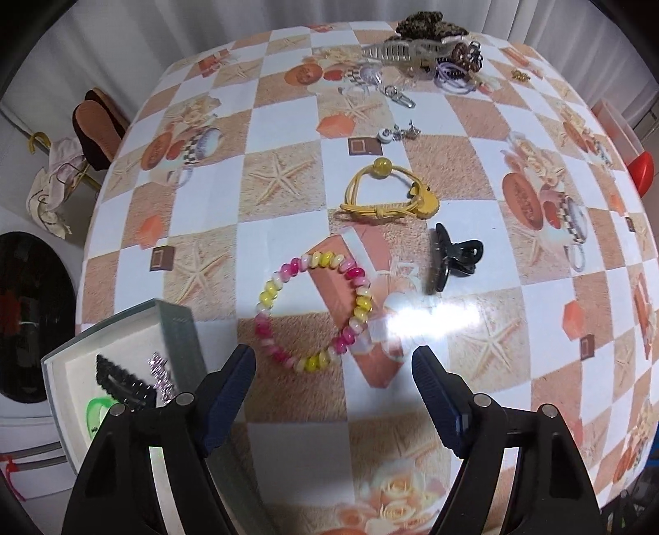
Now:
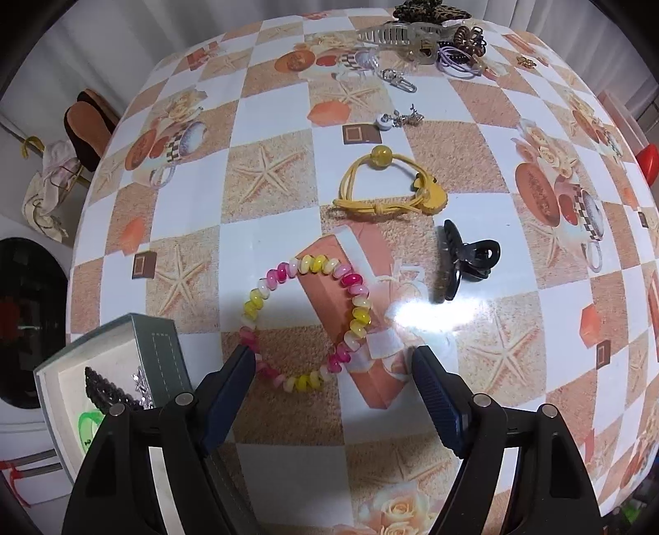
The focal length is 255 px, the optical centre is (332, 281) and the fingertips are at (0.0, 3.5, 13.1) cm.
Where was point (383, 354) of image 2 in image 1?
[382, 338]
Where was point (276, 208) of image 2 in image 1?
[289, 210]
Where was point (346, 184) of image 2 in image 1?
[351, 191]
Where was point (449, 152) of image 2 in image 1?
[443, 163]
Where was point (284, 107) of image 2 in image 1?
[294, 119]
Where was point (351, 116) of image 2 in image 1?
[356, 129]
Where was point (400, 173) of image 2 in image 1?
[398, 182]
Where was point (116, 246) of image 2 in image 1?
[133, 240]
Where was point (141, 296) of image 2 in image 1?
[159, 286]
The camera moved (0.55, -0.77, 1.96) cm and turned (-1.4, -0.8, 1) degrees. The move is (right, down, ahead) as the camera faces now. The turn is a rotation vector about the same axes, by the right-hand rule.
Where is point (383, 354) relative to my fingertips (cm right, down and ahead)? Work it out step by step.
Same point in image 1: (382, 338)
Lens distortion: small
Without the rotation = (382, 338) rotated by (1.4, 0.8, -1) degrees = (386, 331)
Parallax in y = 331 - 354 = -23 px
Pixels from centre = 331 - 281 = 50 px
Depth = (focal length · move down - pixels from centre · move ahead) / parallax = (255 · (-0.77) - 50 · 1.96) / (-23) = (-196.35 - 98) / (-23) = -294.35 / (-23) = 12.8 cm
Right of the camera ≈ 2.7 cm
Down from the camera ≈ 3.9 cm
Offset = (right, down, depth) - fingertips = (2.7, 3.9, 12.8) - (0.0, 3.5, 13.1) = (2.7, 0.4, -0.3) cm
If I closed now, would that point be between the fingertips? maybe
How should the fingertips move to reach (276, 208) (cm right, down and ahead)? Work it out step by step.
Same point in image 1: (289, 210)
Lens distortion: small
Without the rotation = (289, 210) rotated by (1.4, 0.8, -1) degrees = (291, 204)
Parallax in x = 291 - 276 = 15 px
Pixels from centre = 291 - 332 = -41 px
Depth = (focal length · move right - pixels from centre · move ahead) / parallax = (255 · 0.55 - (-41) · 1.96) / 15 = (140.25 - (-80.36)) / 15 = 220.61 / 15 = 14.7 cm
Right of the camera ≈ -3.4 cm
Down from the camera ≈ -4.4 cm
Offset = (right, down, depth) - fingertips = (-3.4, -4.4, 14.7) - (0.0, 3.5, 13.1) = (-3.4, -7.9, 1.6) cm
If I closed now, would that point be between the fingertips? no
